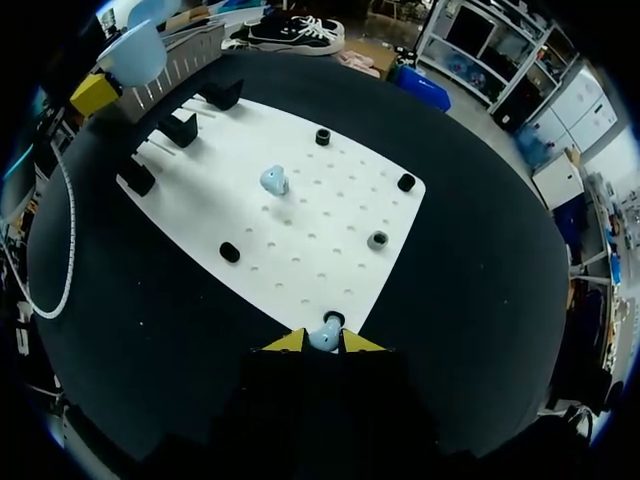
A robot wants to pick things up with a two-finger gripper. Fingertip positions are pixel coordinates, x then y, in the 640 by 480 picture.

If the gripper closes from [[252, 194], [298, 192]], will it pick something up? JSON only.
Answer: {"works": true}

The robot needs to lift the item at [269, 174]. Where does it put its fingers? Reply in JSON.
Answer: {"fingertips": [[251, 194], [300, 196]]}

